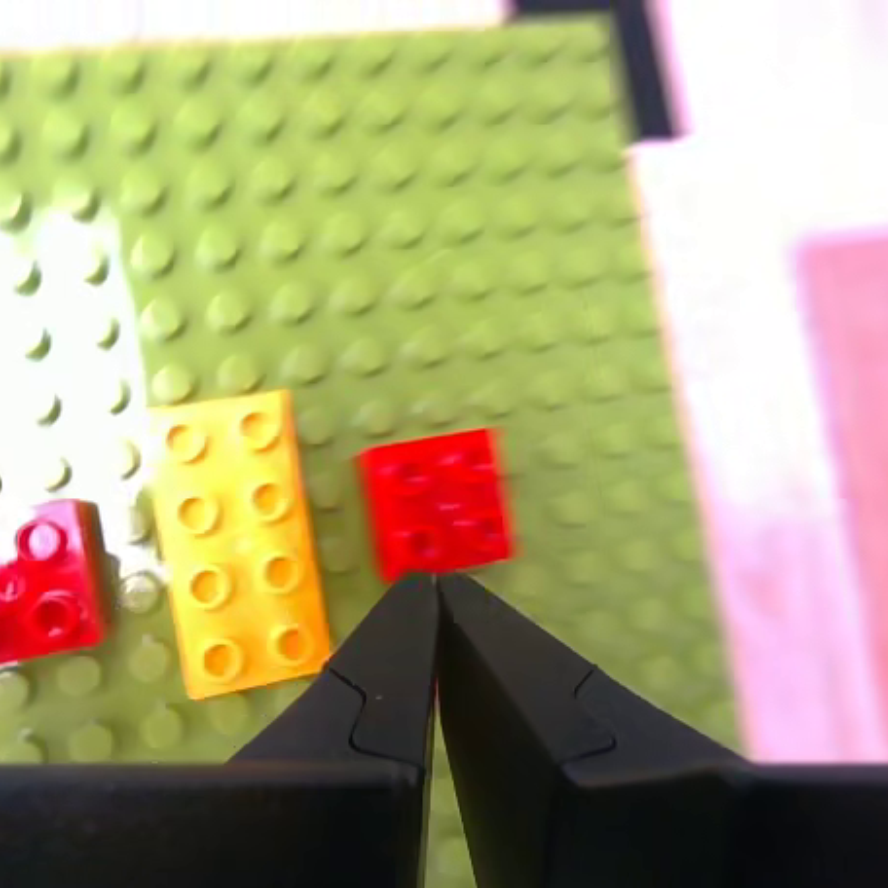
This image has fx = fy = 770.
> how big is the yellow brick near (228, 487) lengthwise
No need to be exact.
6 centimeters
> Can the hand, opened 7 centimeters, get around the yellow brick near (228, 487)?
Yes
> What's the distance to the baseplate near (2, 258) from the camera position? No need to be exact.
18 centimeters
